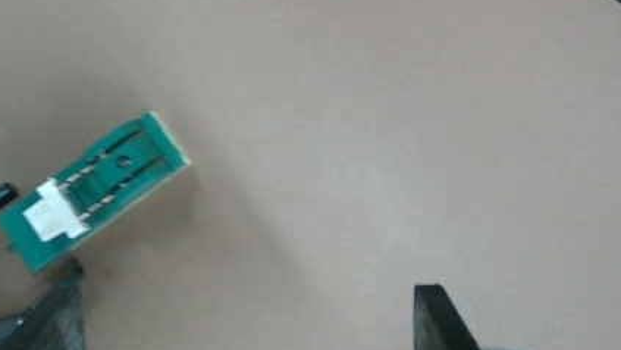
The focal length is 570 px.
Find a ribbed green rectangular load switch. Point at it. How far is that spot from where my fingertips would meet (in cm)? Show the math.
Where the fingertips would meet: at (248, 306), depth ≈ 16.4 cm
Ribbed green rectangular load switch: at (137, 156), depth ≈ 35.6 cm
Ahead = object depth − fingertip depth = 35.6 − 16.4 = 19.2 cm
Right of the fingertips ≈ -8.2 cm
Down from the fingertips ≈ -2.4 cm
Distance = √(ahead² + right² + down²) = √(19.2² + (-8.2)² + (-2.4)²) = 21.0 cm
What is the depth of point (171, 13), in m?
0.413
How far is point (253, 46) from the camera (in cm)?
41.3
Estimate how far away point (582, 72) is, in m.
0.423
